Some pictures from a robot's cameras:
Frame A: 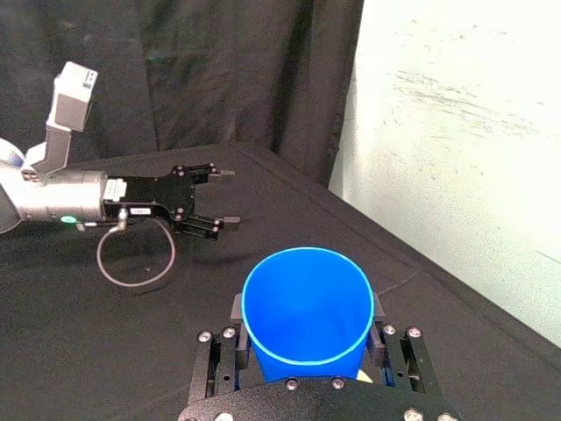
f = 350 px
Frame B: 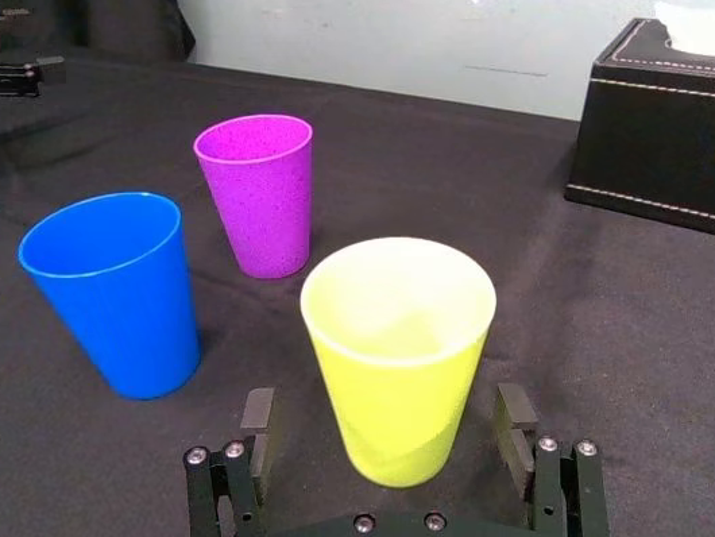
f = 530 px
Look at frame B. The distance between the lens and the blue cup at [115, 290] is 19.8 centimetres.
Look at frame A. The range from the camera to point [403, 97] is 81.1 centimetres.
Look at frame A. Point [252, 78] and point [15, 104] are 47.9 centimetres apart.
